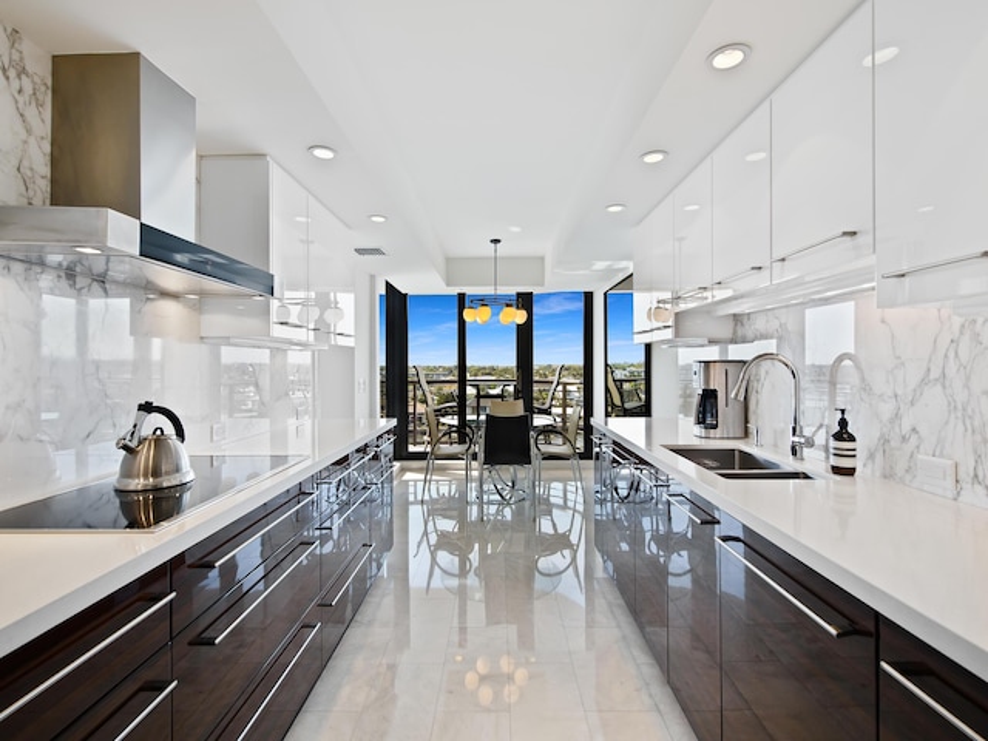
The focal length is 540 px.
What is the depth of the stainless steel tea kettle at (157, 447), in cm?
160.3
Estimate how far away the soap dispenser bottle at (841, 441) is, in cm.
176.9
